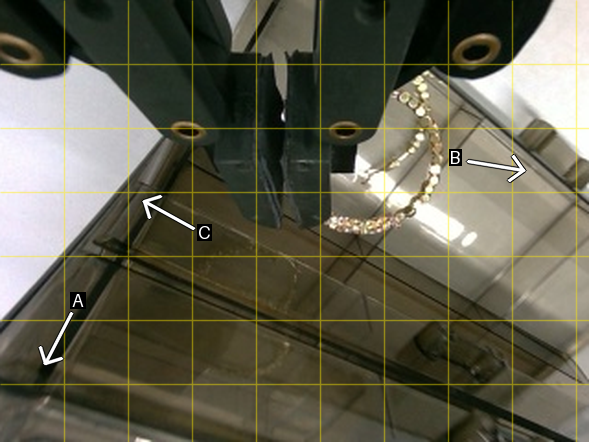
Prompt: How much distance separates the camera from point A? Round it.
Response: ~6 centimetres

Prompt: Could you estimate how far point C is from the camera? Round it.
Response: ~11 centimetres

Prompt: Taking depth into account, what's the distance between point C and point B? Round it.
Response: ~14 centimetres

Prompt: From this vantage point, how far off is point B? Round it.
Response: ~15 centimetres

